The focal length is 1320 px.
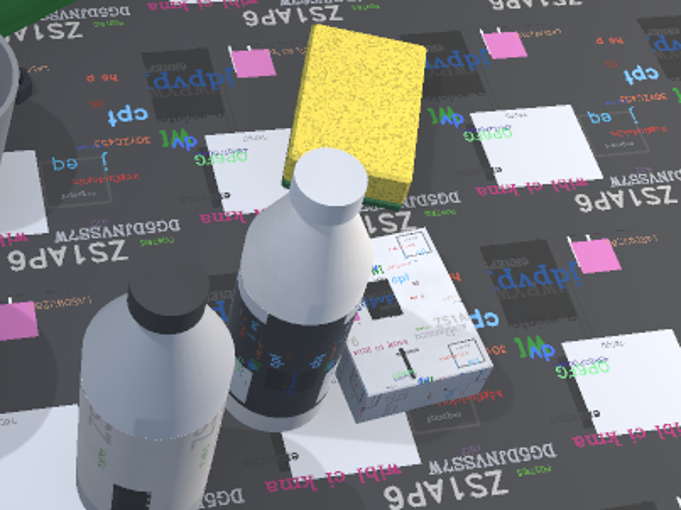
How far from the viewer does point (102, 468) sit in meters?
0.56

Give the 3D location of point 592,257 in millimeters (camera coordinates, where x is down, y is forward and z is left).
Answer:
(2, 750, -140)

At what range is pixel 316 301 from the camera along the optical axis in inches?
21.85

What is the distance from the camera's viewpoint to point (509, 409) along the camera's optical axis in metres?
0.68

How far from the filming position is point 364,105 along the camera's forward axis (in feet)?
2.45

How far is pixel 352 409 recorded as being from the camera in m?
0.66

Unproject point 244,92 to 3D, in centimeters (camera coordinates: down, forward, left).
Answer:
(-9.5, 77.4, 5.6)

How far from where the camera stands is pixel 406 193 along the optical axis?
0.73m

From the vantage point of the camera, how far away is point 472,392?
2.225 feet

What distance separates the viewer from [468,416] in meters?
0.67
